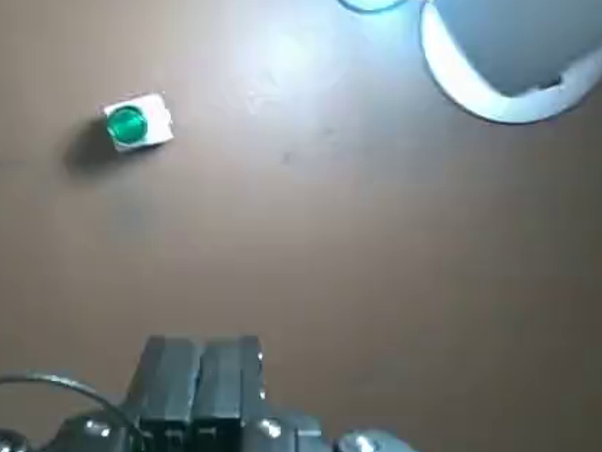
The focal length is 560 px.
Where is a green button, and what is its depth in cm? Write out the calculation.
Position in the image: (126, 125)
Endpoints: (118, 108), (136, 143)
Apparent size = √((136 − 118)² + (143 − 108)²) = 39 px
True size ≈ 2.3 cm
Depth = focal length × true size / apparent size = 560 × 2.3 / 39 = 33.0 cm
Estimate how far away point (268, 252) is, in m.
0.424
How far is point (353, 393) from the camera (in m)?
0.441
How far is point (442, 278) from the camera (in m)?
0.428
